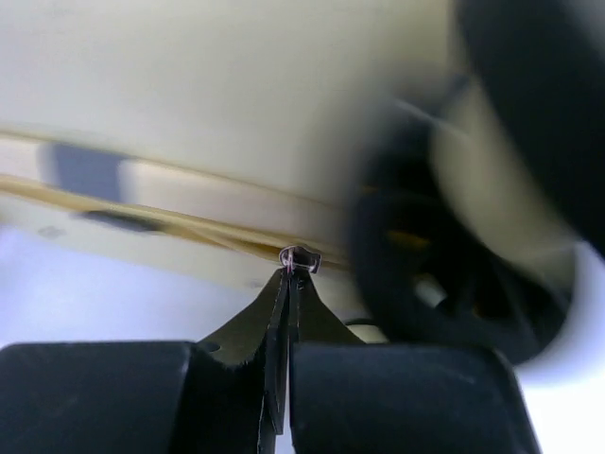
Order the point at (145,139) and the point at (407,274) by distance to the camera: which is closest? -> the point at (407,274)
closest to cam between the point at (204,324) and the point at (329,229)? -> the point at (329,229)
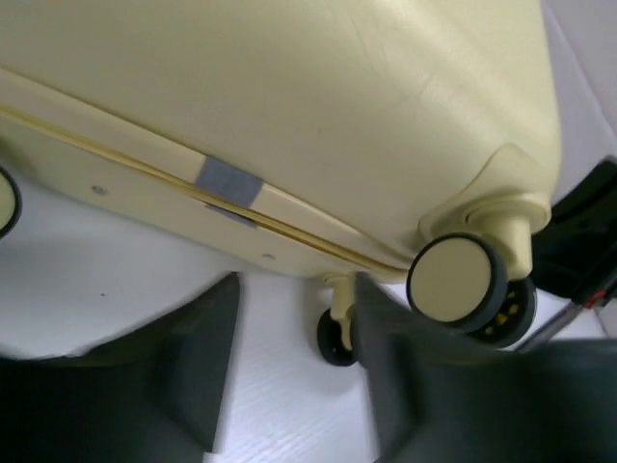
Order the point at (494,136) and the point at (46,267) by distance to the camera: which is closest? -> the point at (494,136)
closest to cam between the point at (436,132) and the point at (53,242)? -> the point at (436,132)
